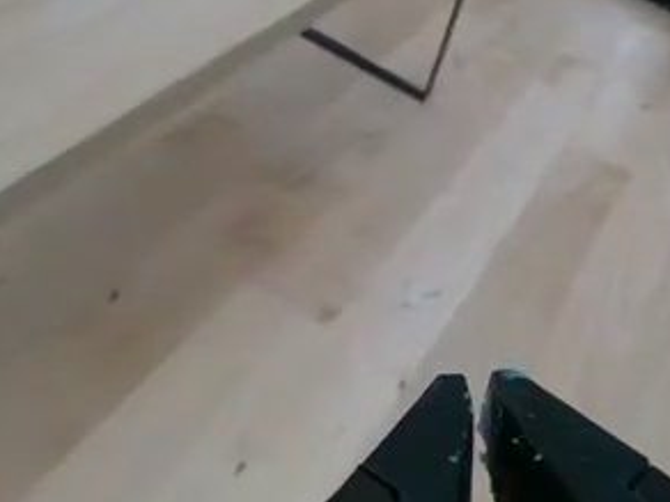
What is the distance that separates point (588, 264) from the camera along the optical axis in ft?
1.406

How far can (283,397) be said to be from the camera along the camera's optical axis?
1.081ft

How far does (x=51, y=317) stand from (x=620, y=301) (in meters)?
0.297

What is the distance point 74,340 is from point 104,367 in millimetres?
19

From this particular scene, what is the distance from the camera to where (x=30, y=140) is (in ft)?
0.639

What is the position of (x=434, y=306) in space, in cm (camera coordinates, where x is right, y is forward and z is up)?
(5.3, 38.4, -2.9)

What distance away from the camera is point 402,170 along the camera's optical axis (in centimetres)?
44.9

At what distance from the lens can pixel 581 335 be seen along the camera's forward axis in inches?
15.38

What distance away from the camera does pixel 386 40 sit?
0.543m

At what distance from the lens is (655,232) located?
462mm

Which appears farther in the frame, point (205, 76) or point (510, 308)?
point (510, 308)

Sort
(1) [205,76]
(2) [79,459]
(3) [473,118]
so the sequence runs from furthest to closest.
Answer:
(3) [473,118]
(2) [79,459]
(1) [205,76]

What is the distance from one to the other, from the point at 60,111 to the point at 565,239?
31.9 cm

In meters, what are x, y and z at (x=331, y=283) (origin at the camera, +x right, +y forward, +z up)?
(-0.001, 0.379, -0.017)

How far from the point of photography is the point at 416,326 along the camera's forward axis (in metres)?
0.372

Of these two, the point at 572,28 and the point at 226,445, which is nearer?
the point at 226,445

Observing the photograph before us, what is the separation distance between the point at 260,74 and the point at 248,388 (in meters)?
0.232

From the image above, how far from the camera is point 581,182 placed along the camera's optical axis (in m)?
0.482

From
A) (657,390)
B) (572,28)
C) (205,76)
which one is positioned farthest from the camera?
(572,28)

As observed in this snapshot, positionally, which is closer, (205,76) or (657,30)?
(205,76)

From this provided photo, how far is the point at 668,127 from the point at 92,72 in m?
0.469

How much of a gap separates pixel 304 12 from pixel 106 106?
9.3 cm

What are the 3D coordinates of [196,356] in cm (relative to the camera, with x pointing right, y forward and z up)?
(-6.1, 33.5, -4.7)
